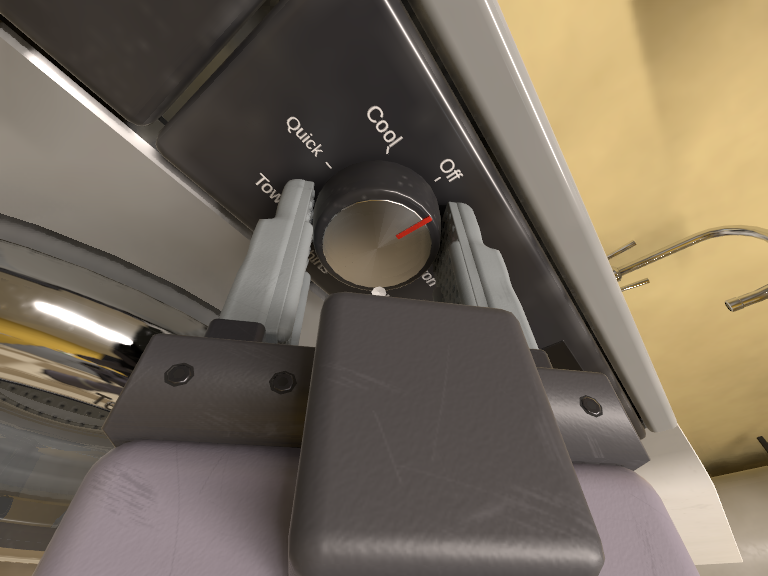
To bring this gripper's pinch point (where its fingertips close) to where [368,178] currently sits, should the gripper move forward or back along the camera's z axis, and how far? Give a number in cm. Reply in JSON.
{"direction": "back", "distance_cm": 2.5}

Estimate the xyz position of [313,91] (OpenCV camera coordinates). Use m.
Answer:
(-0.023, -0.065, 0.124)

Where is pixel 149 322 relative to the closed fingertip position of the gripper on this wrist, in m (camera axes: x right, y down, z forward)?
(-0.106, 0.044, 0.019)

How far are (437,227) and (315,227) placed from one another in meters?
0.045

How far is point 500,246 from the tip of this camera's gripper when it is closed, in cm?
5.8

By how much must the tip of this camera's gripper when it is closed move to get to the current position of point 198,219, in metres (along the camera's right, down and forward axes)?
(-0.077, -0.002, 0.006)

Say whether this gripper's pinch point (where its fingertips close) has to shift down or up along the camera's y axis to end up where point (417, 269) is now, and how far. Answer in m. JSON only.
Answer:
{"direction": "down", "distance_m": 0.020}

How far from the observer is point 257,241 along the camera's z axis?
0.362ft

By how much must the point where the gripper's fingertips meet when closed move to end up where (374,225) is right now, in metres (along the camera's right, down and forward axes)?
(-0.001, 0.005, -0.020)

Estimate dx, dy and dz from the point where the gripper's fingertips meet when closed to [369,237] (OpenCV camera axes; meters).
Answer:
(-0.003, 0.009, -0.017)

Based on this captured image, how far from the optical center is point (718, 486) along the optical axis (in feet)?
5.660

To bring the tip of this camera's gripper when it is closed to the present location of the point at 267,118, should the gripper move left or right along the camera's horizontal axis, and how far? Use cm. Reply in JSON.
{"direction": "left", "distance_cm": 3.7}

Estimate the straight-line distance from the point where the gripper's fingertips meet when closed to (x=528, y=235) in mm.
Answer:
69

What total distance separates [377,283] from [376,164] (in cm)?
4.7

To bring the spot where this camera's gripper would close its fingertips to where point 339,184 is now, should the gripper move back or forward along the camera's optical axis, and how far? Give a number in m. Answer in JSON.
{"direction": "back", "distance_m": 0.021}

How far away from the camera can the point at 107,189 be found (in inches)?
5.96

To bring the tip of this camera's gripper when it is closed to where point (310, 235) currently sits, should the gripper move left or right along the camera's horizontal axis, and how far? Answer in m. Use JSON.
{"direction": "left", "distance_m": 0.021}

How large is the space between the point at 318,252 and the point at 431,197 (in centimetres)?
4.8

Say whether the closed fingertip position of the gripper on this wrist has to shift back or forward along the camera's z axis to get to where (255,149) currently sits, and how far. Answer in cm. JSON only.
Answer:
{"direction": "back", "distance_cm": 1.9}

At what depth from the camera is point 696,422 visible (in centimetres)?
161.7
